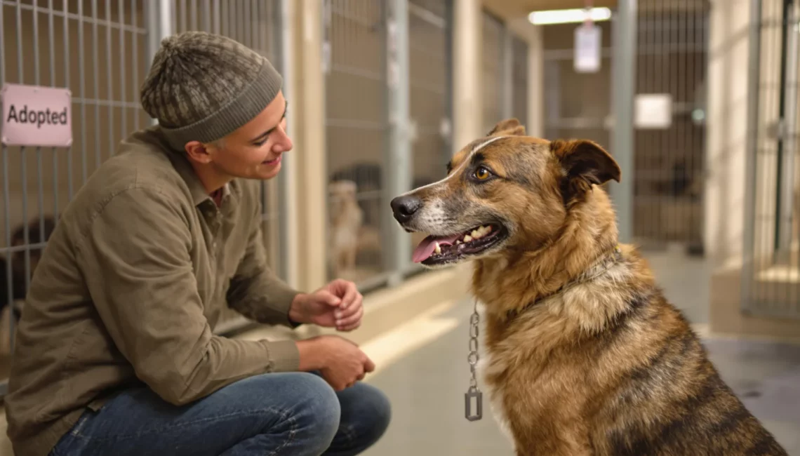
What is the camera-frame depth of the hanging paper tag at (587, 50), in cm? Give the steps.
Edge pixels: (587, 21), (587, 72)
Real size across the view ≈ 34.4 cm
Apparent size = 72 - 21 = 51 px
Focal length ≈ 730 px
Distance = focal length * real size / apparent size = 730 * 34.4 / 51 = 492.4 cm
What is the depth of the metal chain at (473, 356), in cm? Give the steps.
Edge pixels: (474, 300), (474, 421)
Real size across the view ≈ 30.4 cm
Apparent size = 421 - 300 = 121 px
Distance = focal length * real size / apparent size = 730 * 30.4 / 121 = 183.4 cm
